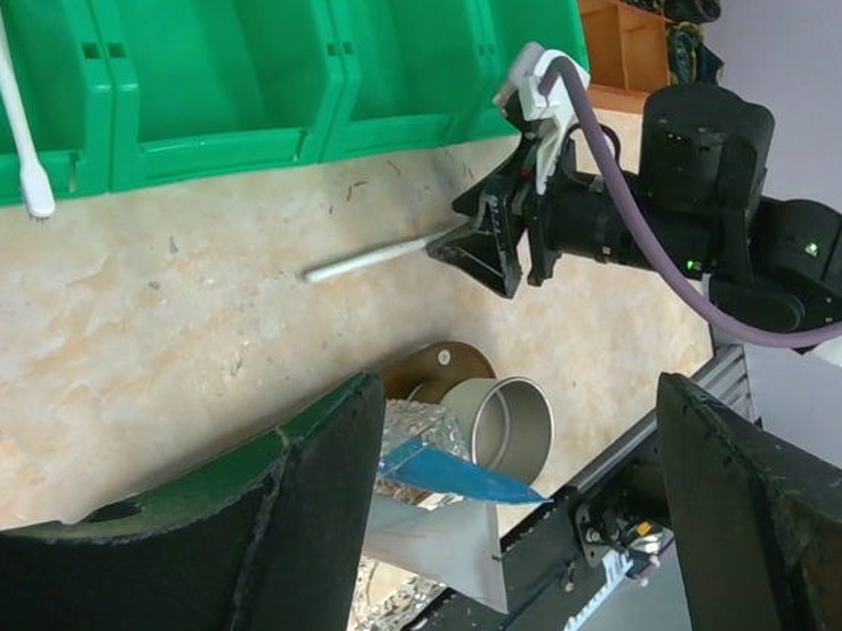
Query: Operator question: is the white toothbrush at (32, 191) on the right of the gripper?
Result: No.
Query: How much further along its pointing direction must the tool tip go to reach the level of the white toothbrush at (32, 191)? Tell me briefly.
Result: Looks like 13.9 cm.
